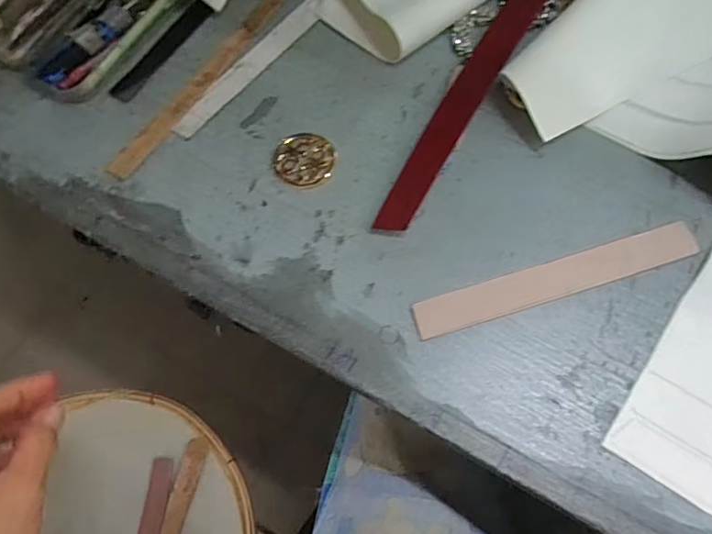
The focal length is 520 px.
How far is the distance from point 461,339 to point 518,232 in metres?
0.088

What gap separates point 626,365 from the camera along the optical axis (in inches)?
12.24

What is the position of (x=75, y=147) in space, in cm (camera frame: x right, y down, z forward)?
(-21.5, -9.2, 41.2)

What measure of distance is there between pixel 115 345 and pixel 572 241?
3.317 ft

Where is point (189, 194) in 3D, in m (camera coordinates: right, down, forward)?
(-0.121, -0.054, 0.388)

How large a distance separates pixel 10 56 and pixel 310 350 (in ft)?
1.150

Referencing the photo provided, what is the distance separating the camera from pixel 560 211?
0.354 meters

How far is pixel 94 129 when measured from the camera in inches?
16.40

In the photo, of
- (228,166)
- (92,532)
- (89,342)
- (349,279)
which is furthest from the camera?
(89,342)

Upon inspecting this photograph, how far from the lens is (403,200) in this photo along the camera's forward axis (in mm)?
355

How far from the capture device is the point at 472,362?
1.062ft

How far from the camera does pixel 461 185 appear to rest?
37.0 cm

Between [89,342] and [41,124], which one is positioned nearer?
[41,124]

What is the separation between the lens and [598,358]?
0.315 metres

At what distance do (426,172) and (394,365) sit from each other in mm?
135

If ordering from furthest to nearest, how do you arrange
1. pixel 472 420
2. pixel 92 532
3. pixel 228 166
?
pixel 92 532
pixel 228 166
pixel 472 420

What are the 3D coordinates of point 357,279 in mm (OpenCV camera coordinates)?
(1, 8, 352)

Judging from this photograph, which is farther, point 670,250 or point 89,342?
point 89,342

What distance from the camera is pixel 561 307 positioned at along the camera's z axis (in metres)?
0.328

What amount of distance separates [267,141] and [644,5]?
0.299m

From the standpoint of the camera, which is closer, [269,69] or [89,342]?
[269,69]

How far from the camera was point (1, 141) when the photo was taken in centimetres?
42.4

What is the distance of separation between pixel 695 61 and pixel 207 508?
0.573m
